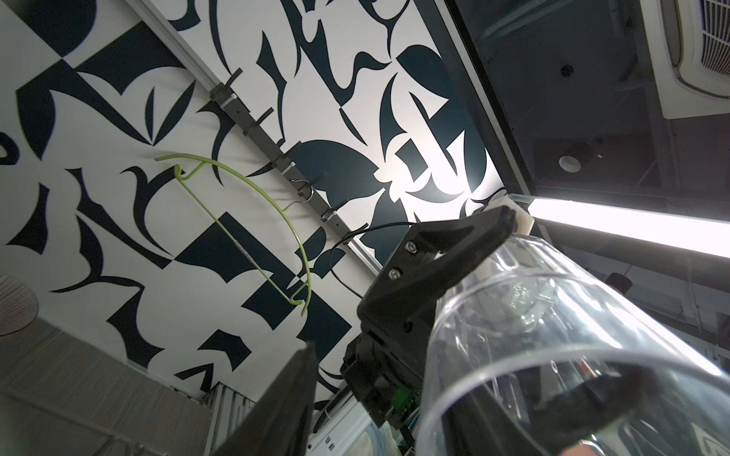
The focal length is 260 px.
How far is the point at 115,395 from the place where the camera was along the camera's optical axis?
0.417 metres

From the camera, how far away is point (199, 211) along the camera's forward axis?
530 millimetres

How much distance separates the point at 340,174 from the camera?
63.3 centimetres

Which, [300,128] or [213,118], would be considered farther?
[300,128]

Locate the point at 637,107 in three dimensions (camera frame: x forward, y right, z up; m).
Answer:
(1.703, 1.778, 0.705)

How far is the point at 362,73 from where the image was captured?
0.611 m

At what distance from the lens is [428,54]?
0.665m

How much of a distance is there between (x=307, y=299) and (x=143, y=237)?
13.90 inches

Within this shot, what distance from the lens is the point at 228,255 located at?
0.566 metres

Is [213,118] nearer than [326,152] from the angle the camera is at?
Yes

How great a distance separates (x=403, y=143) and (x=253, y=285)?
0.503 m

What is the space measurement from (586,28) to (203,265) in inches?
94.93

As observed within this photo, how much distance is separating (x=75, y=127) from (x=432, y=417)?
26.30 inches

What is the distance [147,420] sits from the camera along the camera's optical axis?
1.406 ft

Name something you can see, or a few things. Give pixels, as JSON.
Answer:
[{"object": "clear glass", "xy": [553, 316]}]

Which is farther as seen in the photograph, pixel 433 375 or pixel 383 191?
pixel 383 191

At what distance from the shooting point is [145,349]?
53.5 centimetres

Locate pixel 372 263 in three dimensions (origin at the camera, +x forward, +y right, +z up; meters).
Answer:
(0.709, 0.003, -0.113)
